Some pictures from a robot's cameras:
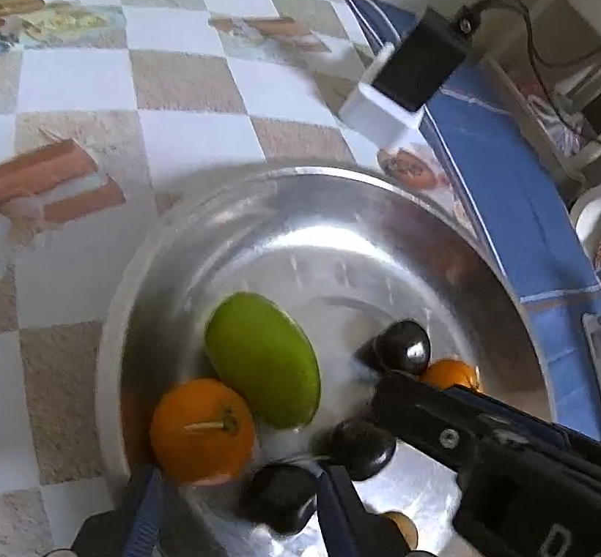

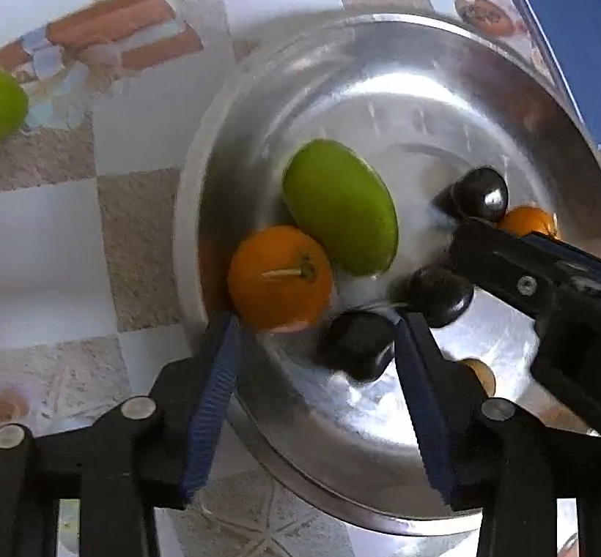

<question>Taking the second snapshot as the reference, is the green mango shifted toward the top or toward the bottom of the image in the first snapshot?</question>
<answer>toward the bottom</answer>
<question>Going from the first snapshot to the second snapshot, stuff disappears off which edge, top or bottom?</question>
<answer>top</answer>
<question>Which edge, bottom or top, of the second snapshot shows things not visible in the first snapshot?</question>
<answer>bottom</answer>
